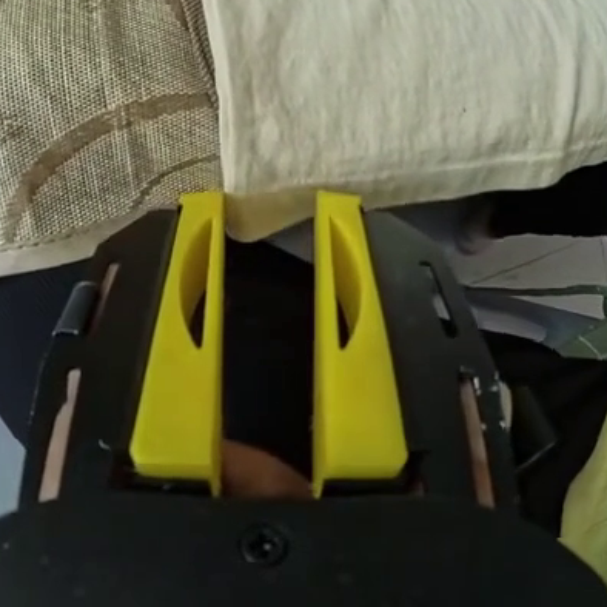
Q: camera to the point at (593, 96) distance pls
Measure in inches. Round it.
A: 8 in
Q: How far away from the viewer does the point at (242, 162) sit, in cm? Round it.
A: 16 cm
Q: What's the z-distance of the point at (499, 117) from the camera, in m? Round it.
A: 0.19 m
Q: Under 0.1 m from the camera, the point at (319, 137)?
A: No
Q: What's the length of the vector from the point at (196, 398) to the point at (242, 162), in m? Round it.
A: 0.11 m
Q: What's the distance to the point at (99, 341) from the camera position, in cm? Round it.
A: 8 cm
